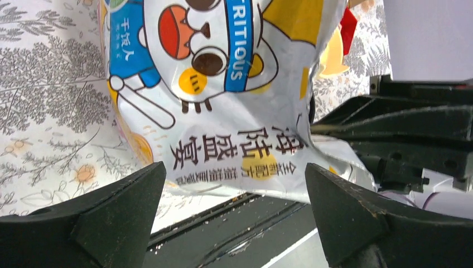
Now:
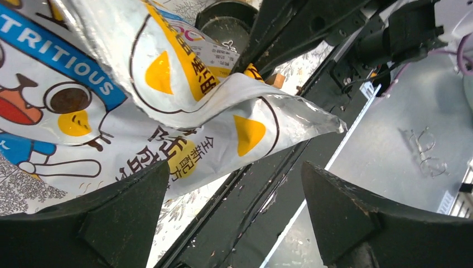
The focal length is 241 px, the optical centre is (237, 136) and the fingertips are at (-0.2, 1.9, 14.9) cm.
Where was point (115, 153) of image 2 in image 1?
[195, 123]
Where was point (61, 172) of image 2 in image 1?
[139, 105]
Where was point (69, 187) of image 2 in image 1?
[135, 122]
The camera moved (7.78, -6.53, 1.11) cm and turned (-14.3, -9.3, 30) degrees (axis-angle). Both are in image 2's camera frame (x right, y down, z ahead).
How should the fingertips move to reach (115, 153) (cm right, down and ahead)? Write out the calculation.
Match in image 1: (195, 123)
Lens distortion: small
Corrected for the turn = (195, 123) rotated by (14.3, 9.3, -30) degrees = (216, 78)
Parallax in x = 216 - 115 = 101 px
Pixels from centre = 216 - 237 = -21 px
Depth = (focal length × move right - pixels from centre × move ahead) / parallax = (241 × 7.78 - (-21) × 1.11) / 101 = (1874.98 - (-23.31)) / 101 = 1898.29 / 101 = 18.8 cm
Right of the camera = (x - centre x) × depth / focal length = (115 - 237) × 18.8 / 241 = -9.5 cm
Down from the camera = (y - centre y) × depth / focal length = (153 - 136) × 18.8 / 241 = 1.3 cm
From the fingertips = (right, down, depth) - fingertips = (-9.5, 1.3, 18.8) - (-0.2, 1.9, 14.9) = (-9.3, -0.6, 3.9) cm
Between the fingers? no
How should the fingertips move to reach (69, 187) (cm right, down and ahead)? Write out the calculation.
Match in image 1: (135, 122)
Lens distortion: small
Corrected for the turn = (135, 122) rotated by (14.3, 9.3, -30) degrees = (167, 107)
Parallax in x = 167 - 69 = 98 px
Pixels from centre = 167 - 237 = -70 px
Depth = (focal length × move right - pixels from centre × move ahead) / parallax = (241 × 7.78 - (-70) × 1.11) / 98 = (1874.98 - (-77.7)) / 98 = 1952.68 / 98 = 19.9 cm
Right of the camera ≈ -14.1 cm
Down from the camera ≈ 4.2 cm
From the fingertips = (right, down, depth) - fingertips = (-14.1, 4.2, 19.9) - (-0.2, 1.9, 14.9) = (-13.9, 2.3, 5.0) cm
Between the fingers? no
